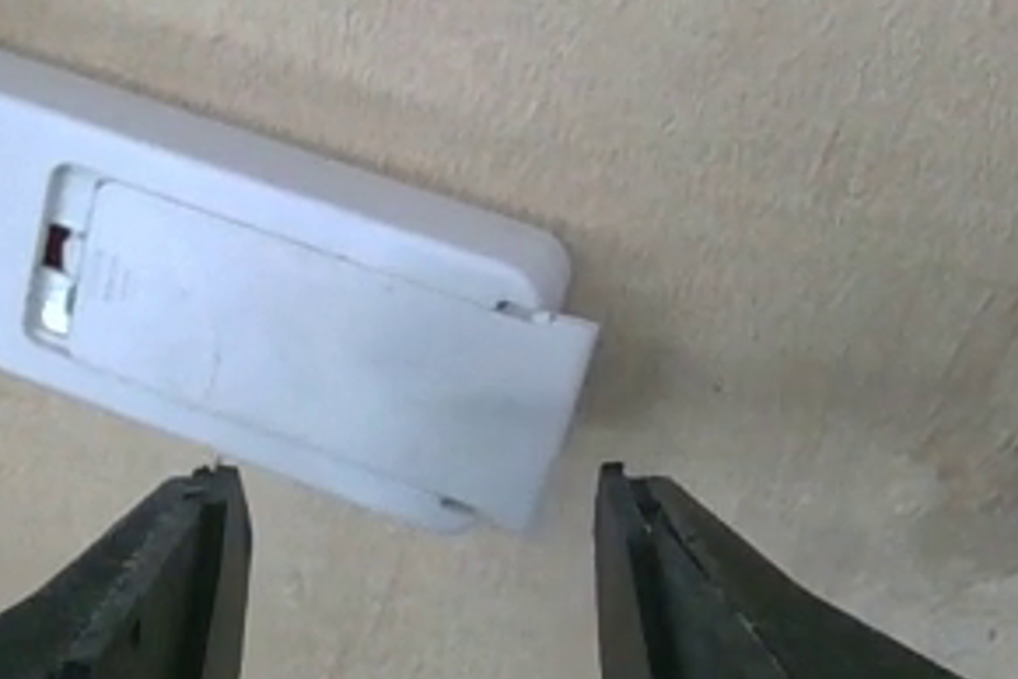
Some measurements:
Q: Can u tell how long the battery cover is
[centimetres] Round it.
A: 6cm
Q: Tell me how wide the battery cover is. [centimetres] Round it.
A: 2cm
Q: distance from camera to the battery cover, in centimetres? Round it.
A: 18cm
